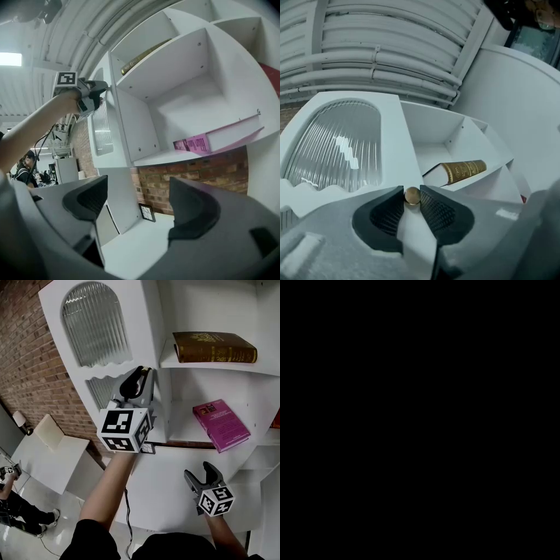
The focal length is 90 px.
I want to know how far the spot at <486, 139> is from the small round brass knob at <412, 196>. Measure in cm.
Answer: 45.6
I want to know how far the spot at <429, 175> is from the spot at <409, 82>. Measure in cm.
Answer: 87.8
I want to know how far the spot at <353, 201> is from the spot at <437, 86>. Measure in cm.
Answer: 109.6
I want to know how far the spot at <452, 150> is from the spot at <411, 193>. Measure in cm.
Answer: 52.2
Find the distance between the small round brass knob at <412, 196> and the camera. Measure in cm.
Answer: 10.2
